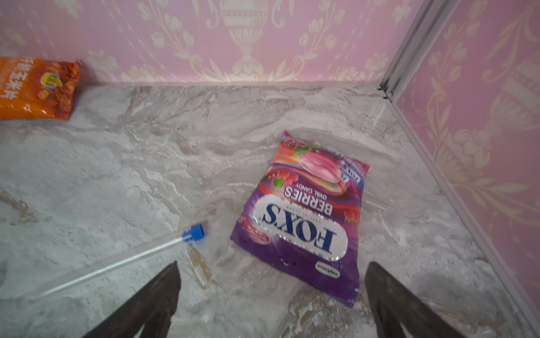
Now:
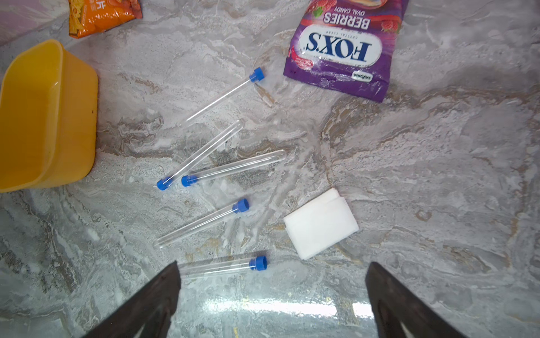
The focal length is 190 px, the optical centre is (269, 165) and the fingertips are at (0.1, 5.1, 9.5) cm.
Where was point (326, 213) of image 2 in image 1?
out of view
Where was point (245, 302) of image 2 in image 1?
out of view
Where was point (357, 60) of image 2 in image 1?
[322, 250]
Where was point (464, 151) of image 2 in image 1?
out of view
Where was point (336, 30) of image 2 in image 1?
[297, 207]
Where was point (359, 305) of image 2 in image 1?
out of view
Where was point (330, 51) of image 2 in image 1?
[291, 230]
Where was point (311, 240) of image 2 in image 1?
out of view
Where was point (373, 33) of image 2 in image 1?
[337, 221]
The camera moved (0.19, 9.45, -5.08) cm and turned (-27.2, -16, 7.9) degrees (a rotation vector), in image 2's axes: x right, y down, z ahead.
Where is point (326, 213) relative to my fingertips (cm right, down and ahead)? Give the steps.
In image 1: out of view, so can't triangulate
Depth by eye ≈ 22.8 cm
Right of the camera ≈ 6.8 cm
Down from the camera ≈ 5.3 cm
From the fingertips = (right, down, depth) - fingertips = (6.8, 5.3, 22.8) - (0.1, 5.1, 9.5) = (6.7, 0.2, 13.3) cm
Would closing now pinch that exact spot? no
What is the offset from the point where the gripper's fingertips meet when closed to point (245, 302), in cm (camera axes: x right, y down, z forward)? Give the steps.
In image 1: out of view, so can't triangulate
Depth by eye ≈ 24.6 cm
Right of the camera ≈ -3.2 cm
Down from the camera ≈ 16.6 cm
From the fingertips = (right, down, depth) - fingertips = (-3.2, 16.6, 24.6) - (0.1, 5.1, 9.5) = (-3.3, 11.5, 15.1) cm
Would closing now pinch that exact spot? no
